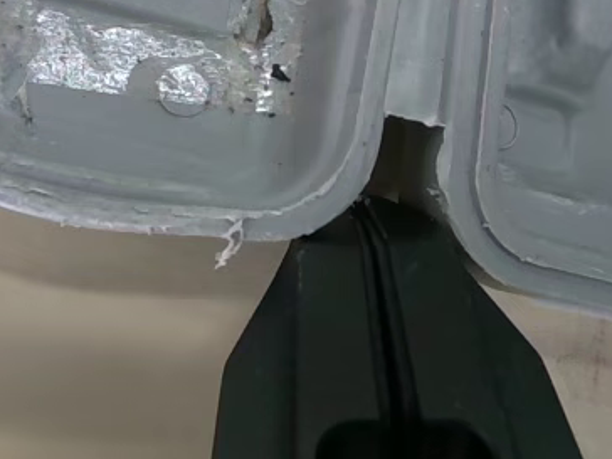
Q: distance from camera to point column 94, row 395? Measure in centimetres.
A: About 9.5cm.
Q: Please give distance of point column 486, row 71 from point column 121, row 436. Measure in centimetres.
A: ~7.2cm
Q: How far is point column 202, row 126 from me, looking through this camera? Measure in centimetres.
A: I'd estimate 9.4cm.
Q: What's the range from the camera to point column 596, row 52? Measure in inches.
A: Looks like 4.4in.
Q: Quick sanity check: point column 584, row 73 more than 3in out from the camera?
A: yes
